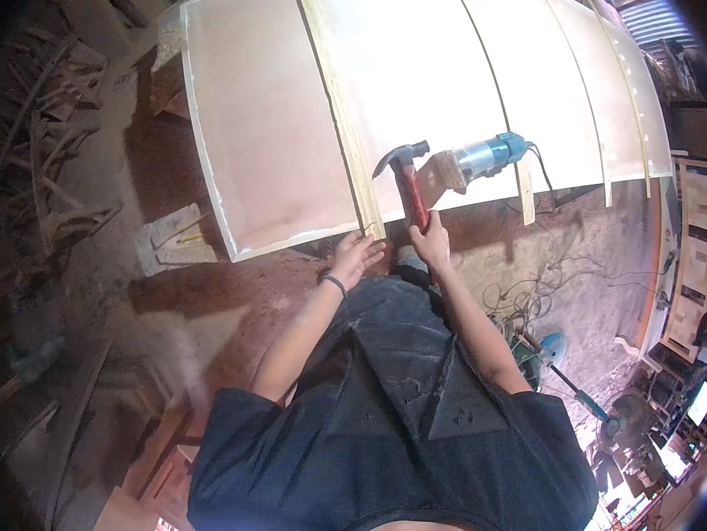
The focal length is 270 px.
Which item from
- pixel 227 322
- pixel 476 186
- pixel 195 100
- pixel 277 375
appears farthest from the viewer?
pixel 227 322

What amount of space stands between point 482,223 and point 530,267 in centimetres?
51.6

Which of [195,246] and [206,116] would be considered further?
[195,246]

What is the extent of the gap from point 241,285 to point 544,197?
1.859m

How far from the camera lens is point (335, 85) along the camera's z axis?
49.1cm

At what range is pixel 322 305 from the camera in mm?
507

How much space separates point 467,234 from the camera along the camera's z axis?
130.1 cm

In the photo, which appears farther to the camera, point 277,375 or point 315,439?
point 277,375

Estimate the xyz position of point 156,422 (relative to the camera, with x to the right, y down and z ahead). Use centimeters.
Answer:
(-159.7, 125.6, 148.2)

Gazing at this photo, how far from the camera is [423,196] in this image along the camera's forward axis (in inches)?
23.18

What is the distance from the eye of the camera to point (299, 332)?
45.0cm

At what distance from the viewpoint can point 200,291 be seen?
140.2 centimetres

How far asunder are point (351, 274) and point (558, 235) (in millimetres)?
1605

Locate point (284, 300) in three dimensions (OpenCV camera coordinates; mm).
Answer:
(-393, 198, 1504)

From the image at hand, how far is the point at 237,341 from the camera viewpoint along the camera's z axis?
1.488 m

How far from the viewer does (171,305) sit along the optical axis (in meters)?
1.448

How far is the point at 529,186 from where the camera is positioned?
58.4cm

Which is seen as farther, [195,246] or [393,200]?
[195,246]

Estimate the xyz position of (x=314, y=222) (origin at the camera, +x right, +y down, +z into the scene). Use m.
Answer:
(-0.087, -0.095, 0.597)

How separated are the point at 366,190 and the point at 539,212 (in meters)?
1.359

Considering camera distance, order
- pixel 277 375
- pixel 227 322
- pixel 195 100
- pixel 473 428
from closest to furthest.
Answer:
pixel 473 428
pixel 277 375
pixel 195 100
pixel 227 322

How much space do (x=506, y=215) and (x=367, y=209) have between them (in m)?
1.216

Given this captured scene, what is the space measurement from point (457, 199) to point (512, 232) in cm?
111.9
